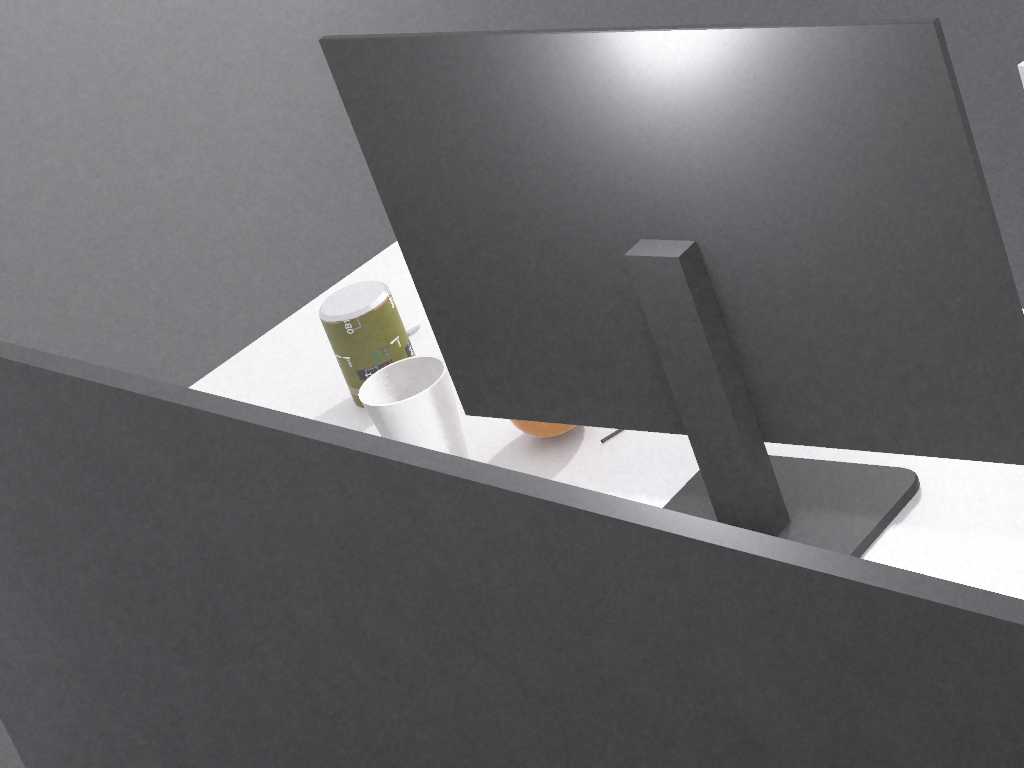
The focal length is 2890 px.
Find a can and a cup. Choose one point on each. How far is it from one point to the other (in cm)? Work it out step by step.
Can: pixel (364, 331), depth ≈ 280.2 cm
Cup: pixel (416, 404), depth ≈ 260.8 cm
Difference in the image plane ≈ 9.0 cm
Depth difference = 280.2 − 260.8 = 19.4 cm
Total distance = √(difference in the image plane² + depth difference²) = √(9.0² + 19.4²) = 21.4 cm
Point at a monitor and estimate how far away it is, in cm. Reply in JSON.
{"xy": [707, 248], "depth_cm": 227.1}
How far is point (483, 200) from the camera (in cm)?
240.0
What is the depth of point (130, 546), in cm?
247.6
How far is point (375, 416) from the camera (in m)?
2.628
